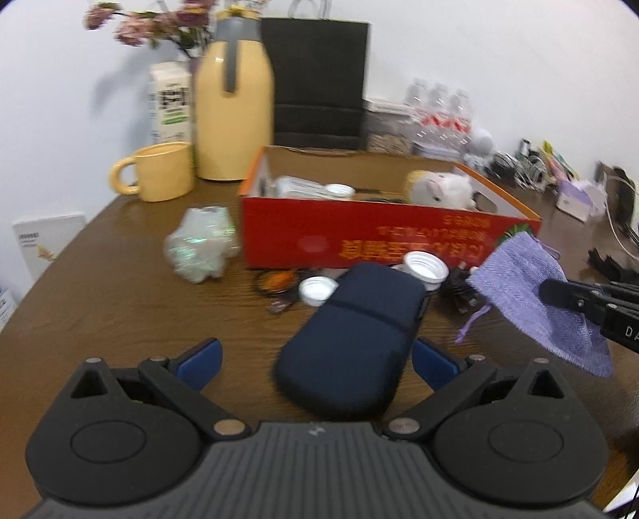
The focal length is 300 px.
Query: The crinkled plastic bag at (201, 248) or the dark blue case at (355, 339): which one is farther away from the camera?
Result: The crinkled plastic bag, it's more distant.
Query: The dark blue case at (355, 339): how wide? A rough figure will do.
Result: Just about 3 in.
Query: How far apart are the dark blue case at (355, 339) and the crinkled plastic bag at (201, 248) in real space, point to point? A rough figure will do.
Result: Best guess: 5 in.
